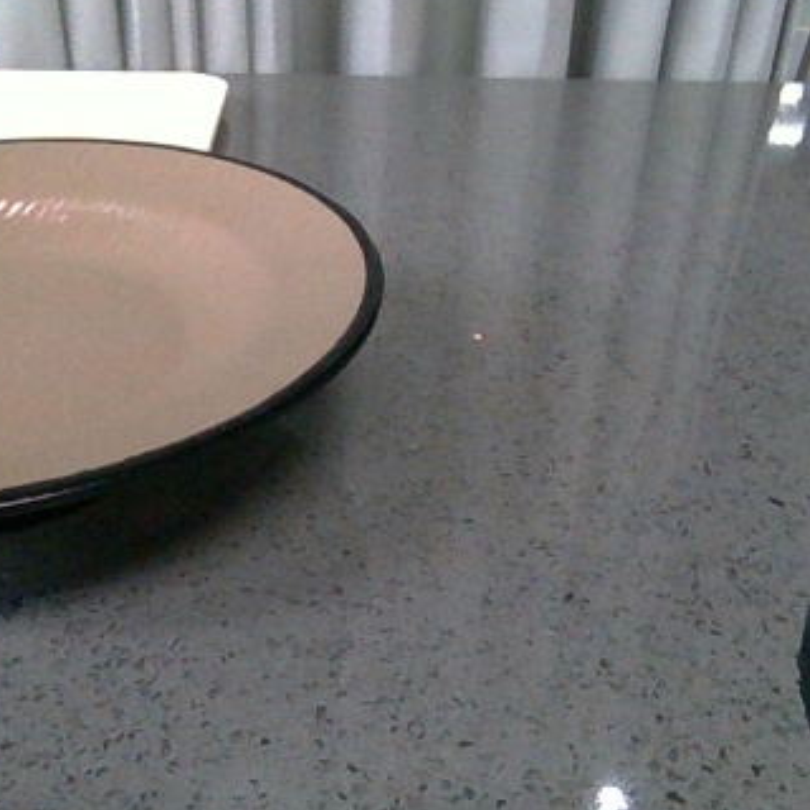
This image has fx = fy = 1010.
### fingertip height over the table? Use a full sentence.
To bring its tips level with the table, the hand must descend 83 mm.

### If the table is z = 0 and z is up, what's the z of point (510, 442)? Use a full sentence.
Point (510, 442) is 0 mm above the table.

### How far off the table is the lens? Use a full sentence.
The lens's height over the table is 153 mm.

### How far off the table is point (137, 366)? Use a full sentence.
Measured up from the table, point (137, 366) is at 20 mm.

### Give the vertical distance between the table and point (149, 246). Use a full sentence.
Point (149, 246) is 31 mm above the table.

